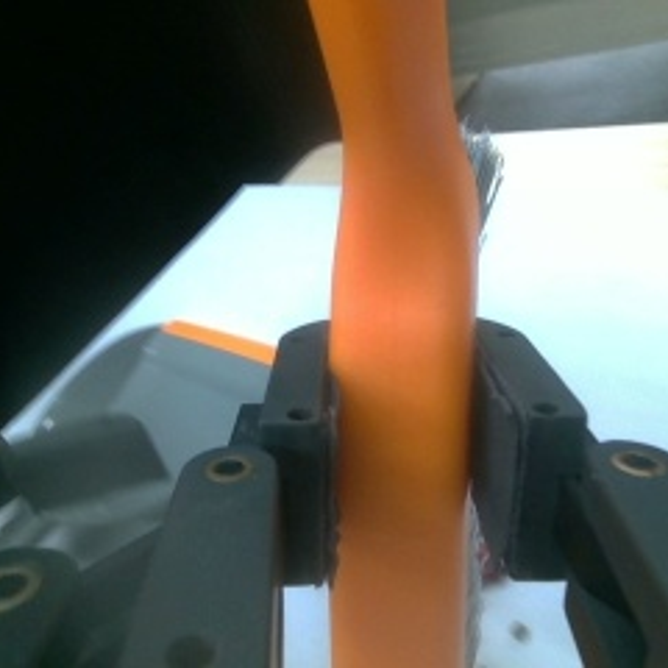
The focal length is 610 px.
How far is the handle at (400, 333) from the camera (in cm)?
8.8
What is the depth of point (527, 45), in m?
1.384
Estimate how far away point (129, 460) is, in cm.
16.2
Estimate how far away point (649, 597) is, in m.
0.053
